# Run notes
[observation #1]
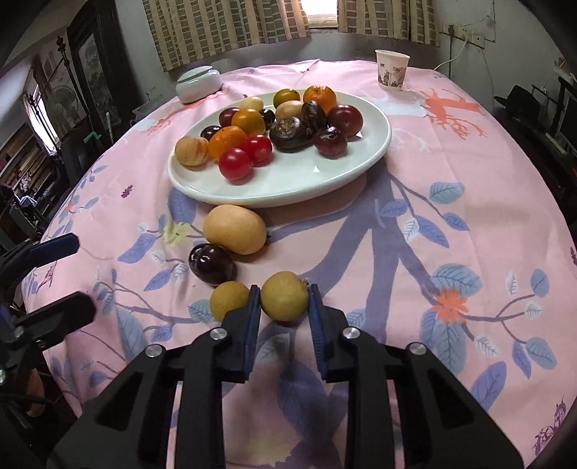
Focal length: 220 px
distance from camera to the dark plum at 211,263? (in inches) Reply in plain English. The camera depth at the dark plum at 211,263 is 5.3 inches.
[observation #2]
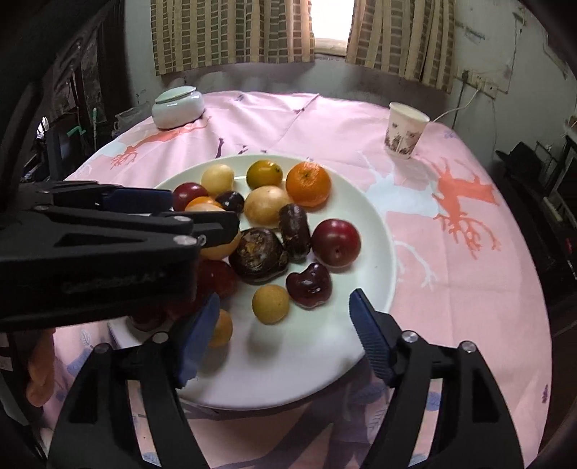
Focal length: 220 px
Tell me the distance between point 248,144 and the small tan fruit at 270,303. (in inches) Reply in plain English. Straight-line distance, point 248,144 to the small tan fruit at 270,303: 11.3 inches.
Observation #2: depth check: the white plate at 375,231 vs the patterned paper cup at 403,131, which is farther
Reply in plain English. Of the white plate at 375,231 and the patterned paper cup at 403,131, the camera is farther from the patterned paper cup.
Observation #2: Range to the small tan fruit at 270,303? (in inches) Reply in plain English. Along the camera's viewing axis, the small tan fruit at 270,303 is 5.7 inches out.
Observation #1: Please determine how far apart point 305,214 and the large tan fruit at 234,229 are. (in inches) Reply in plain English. Point 305,214 and the large tan fruit at 234,229 sit about 2.5 inches from each other.
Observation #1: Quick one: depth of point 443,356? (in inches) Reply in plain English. The camera is separated from point 443,356 by 3.6 inches.
